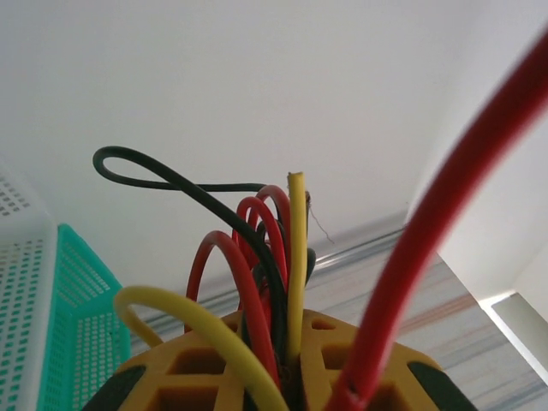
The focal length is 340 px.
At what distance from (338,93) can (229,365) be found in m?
0.685

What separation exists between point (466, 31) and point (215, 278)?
33.84 inches

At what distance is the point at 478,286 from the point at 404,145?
153.9 cm

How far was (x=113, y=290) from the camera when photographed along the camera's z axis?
699mm

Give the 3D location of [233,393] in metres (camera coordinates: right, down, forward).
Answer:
(-0.006, 0.032, 0.056)

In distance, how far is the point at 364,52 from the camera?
0.636m

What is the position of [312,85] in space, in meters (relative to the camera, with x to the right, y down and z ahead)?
(0.082, -0.229, 0.646)

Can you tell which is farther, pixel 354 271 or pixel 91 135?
pixel 354 271

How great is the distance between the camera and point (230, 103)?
613 mm

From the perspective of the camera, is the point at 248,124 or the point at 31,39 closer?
the point at 31,39

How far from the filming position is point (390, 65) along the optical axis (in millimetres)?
675

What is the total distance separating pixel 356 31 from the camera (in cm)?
60.1

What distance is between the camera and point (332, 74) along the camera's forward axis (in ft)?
2.114

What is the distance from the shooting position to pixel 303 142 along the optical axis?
735mm

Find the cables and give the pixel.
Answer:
(265,250)

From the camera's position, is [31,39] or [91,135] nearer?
[31,39]

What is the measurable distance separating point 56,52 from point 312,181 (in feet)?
1.862

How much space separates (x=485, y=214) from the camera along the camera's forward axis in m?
1.285
